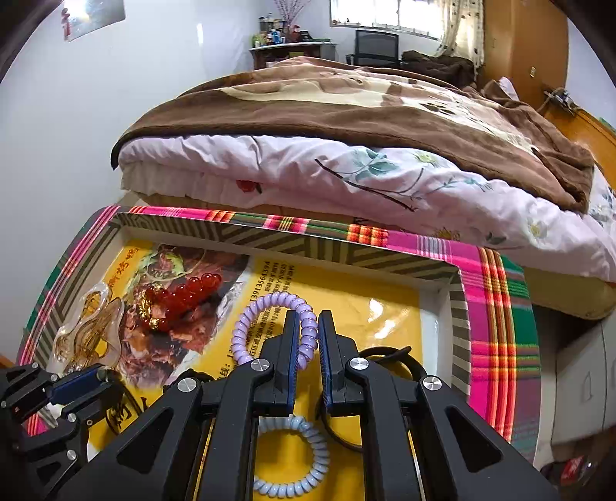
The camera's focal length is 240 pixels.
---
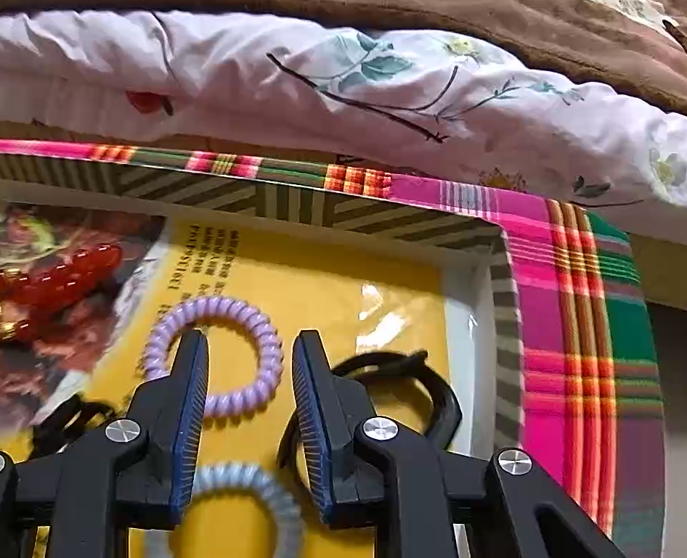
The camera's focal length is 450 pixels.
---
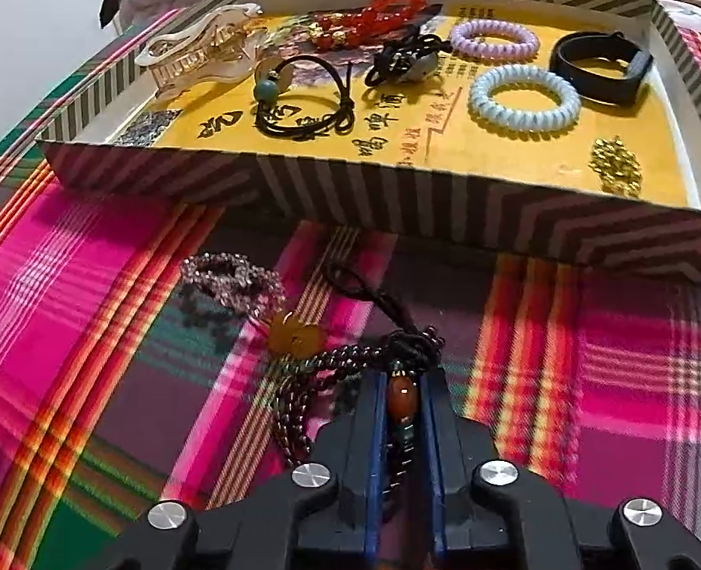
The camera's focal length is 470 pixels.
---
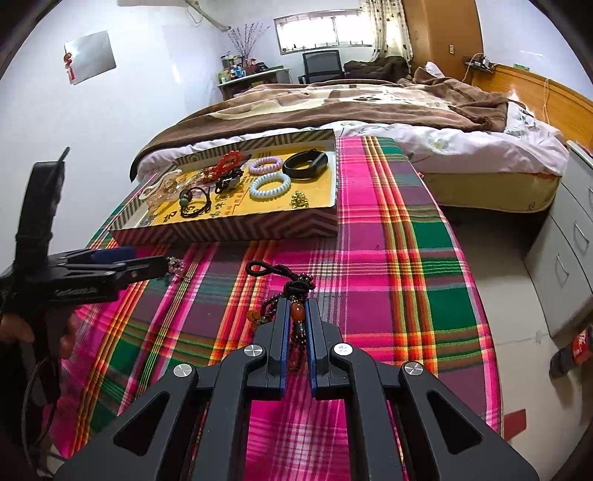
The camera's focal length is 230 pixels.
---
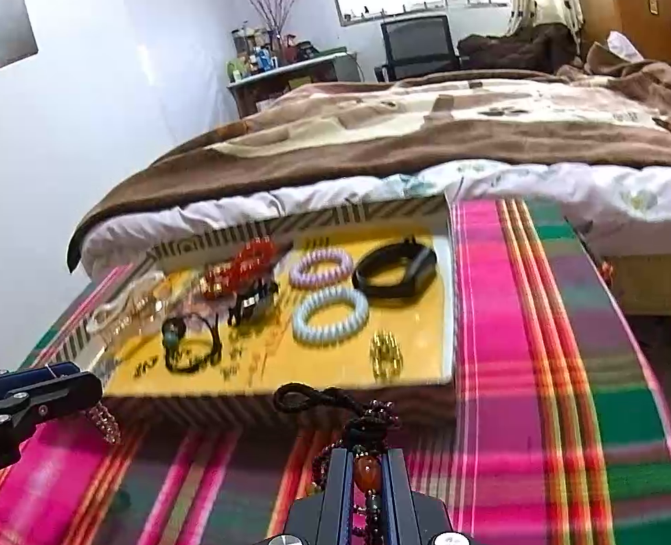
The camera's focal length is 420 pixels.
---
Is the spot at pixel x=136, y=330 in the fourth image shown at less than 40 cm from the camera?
Yes.
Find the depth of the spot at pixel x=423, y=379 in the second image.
15.9 cm.
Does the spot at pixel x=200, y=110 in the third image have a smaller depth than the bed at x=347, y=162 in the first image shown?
Yes.
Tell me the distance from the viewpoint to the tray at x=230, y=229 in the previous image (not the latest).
21.8 cm.
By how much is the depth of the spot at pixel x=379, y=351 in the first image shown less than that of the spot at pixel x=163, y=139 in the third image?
10.8 cm.
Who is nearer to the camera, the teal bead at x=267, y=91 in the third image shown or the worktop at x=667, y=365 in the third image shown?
The worktop.
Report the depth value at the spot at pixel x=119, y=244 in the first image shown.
20.8 cm.
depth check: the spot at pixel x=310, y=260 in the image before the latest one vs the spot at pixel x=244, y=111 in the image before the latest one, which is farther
The spot at pixel x=244, y=111 in the image before the latest one.
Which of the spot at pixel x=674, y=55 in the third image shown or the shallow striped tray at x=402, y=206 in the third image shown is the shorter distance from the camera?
The shallow striped tray at x=402, y=206 in the third image shown.
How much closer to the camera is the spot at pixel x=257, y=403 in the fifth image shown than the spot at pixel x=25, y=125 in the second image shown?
28.6 cm.
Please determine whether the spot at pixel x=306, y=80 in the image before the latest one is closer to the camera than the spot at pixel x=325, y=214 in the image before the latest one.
No.
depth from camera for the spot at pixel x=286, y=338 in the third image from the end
14.2 cm.
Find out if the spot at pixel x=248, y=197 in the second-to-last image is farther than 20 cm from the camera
Yes.
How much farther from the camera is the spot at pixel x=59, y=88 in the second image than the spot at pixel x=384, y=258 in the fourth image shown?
27.5 cm.
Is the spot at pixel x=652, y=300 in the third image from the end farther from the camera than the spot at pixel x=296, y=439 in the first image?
Yes.
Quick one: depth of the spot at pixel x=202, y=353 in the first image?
13.9 cm.
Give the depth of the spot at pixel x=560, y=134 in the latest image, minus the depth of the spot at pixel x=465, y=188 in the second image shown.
55.7 cm.
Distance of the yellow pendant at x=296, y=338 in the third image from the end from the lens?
14.2 cm.
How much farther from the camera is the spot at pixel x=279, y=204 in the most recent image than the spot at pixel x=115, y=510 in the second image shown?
68.0 cm.
